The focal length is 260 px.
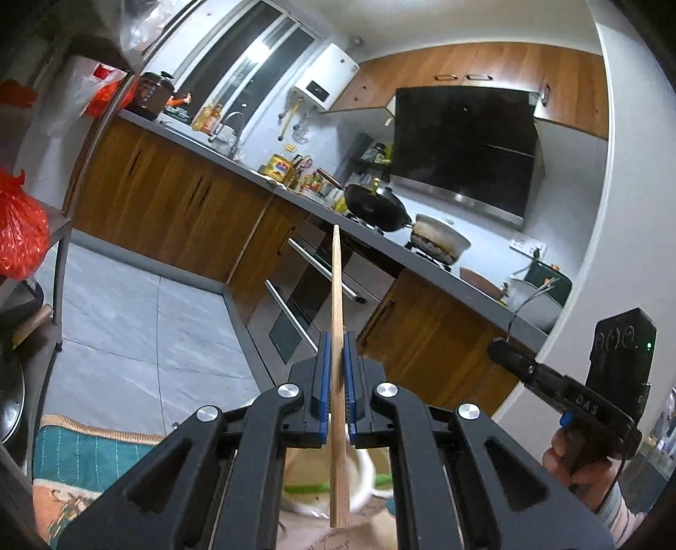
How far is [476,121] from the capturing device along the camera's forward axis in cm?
91.7

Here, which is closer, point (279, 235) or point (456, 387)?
point (456, 387)

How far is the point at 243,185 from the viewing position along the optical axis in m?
1.343

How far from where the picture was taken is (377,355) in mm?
668

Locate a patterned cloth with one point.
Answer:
(85, 457)

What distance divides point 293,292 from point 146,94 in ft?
4.418

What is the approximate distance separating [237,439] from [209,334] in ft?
4.180

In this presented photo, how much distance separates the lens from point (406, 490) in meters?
0.042

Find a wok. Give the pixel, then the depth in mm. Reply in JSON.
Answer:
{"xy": [376, 207], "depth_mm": 1124}

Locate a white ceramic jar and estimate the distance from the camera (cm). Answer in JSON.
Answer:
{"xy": [363, 478], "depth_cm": 10.9}

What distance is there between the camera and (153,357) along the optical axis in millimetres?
795

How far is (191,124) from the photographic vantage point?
1439mm

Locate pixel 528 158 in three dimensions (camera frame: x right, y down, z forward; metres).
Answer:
(0.806, -0.494, 0.770)

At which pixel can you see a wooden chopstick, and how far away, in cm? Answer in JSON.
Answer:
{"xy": [337, 296], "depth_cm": 15.2}

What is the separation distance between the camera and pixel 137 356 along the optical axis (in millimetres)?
734

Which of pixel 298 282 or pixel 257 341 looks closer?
pixel 298 282

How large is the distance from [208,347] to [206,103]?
5.658 feet

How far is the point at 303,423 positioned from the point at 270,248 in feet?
4.138

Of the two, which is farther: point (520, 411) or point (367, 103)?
point (367, 103)

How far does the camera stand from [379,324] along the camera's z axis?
69.4cm

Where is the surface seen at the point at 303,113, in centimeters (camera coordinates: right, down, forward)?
(-24.5, -130.3, 175.8)
